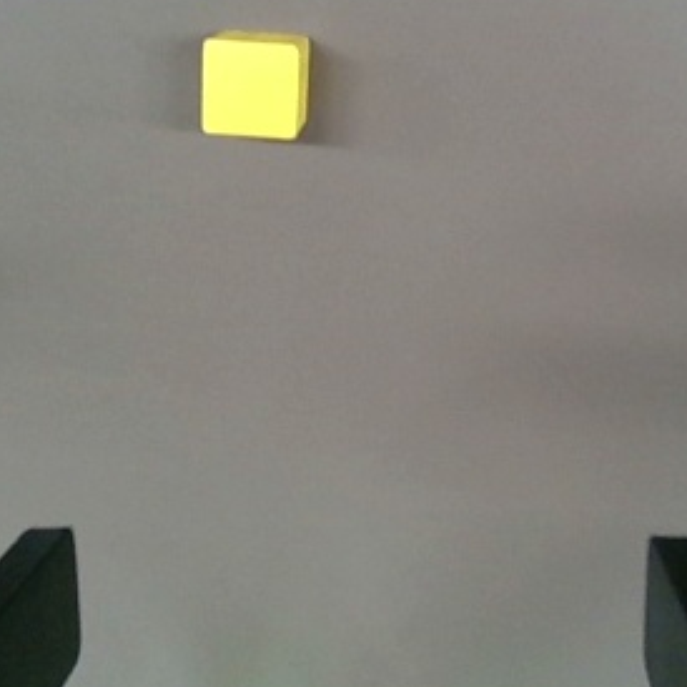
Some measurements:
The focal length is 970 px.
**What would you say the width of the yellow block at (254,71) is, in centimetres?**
5.3 centimetres

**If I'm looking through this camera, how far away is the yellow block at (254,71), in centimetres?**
49.3 centimetres

